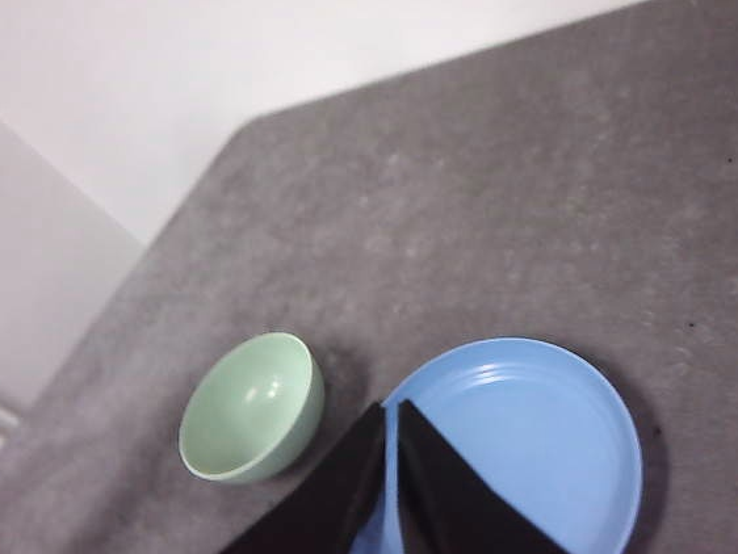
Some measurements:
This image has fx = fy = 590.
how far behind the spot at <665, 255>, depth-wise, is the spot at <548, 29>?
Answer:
0.297 metres
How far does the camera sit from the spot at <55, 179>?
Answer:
1.371 metres
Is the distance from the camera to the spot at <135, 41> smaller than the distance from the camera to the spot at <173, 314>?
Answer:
nope
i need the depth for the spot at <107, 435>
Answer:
0.672 metres
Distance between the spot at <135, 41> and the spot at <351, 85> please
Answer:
0.388 metres
